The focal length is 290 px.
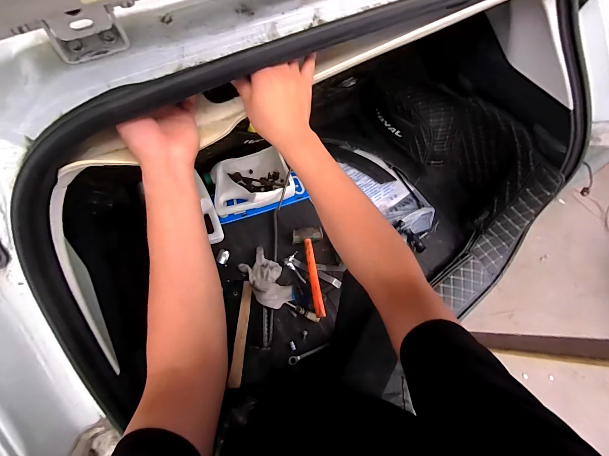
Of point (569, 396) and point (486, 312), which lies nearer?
point (569, 396)

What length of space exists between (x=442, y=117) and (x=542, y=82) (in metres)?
0.360

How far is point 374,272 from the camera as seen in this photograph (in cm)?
35.5

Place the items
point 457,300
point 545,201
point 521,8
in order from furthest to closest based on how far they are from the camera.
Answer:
point 457,300, point 545,201, point 521,8

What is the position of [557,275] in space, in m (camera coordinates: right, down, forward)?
(1.670, 0.316, 1.879)

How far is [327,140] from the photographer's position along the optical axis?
1221 mm

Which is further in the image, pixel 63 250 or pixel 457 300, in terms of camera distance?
pixel 457 300

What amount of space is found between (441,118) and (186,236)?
1020mm

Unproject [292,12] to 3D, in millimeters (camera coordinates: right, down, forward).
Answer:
(-14, -256, 340)

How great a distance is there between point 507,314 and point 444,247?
1.064 m

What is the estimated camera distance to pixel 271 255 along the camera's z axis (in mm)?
1011

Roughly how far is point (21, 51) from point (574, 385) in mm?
2359

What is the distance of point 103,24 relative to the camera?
0.255 meters

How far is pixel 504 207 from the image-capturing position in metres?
0.919

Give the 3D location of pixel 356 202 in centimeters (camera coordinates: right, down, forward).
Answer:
(6.2, -3.1, 34.5)

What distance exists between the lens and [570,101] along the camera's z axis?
0.650m

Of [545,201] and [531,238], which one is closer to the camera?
[545,201]

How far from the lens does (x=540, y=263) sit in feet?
6.338

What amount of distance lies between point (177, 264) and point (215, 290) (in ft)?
0.187

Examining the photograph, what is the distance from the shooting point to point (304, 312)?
94.0cm

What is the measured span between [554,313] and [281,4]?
7.649 feet

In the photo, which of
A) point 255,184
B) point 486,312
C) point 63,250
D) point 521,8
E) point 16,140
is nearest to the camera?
point 16,140

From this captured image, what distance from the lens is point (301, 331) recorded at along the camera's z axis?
91.8 centimetres
